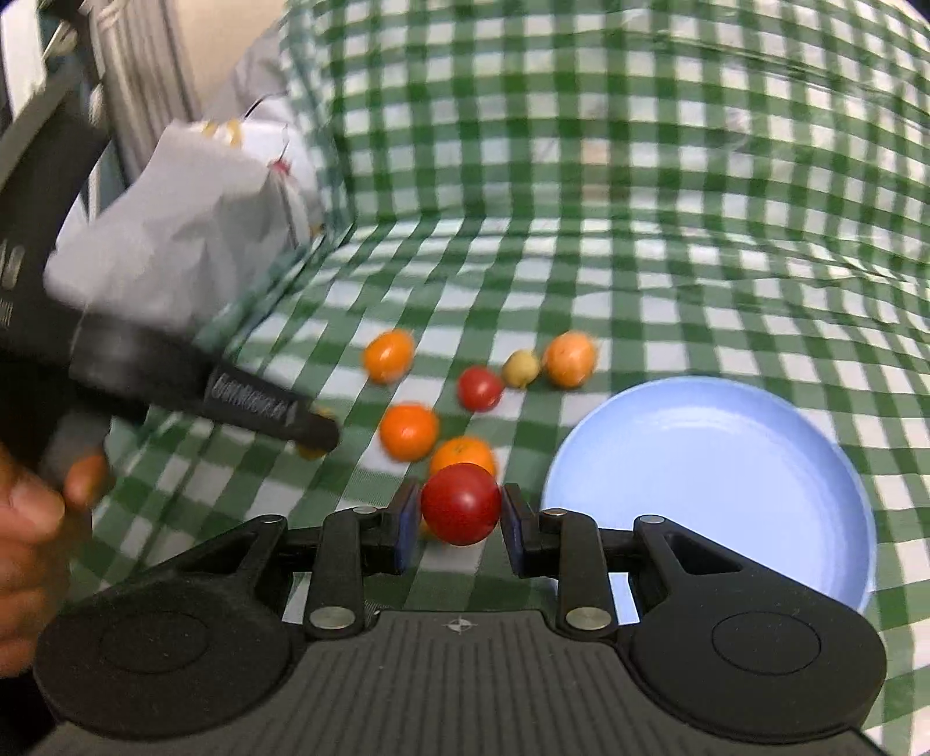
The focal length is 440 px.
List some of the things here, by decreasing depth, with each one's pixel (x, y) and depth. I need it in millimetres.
white plastic bag: [214, 206], 372 mm
orange fruit: [390, 355], 320 mm
orange fruit: [571, 359], 298 mm
orange fruit: [408, 432], 266 mm
orange fruit: [463, 449], 244 mm
blue plate: [734, 464], 229 mm

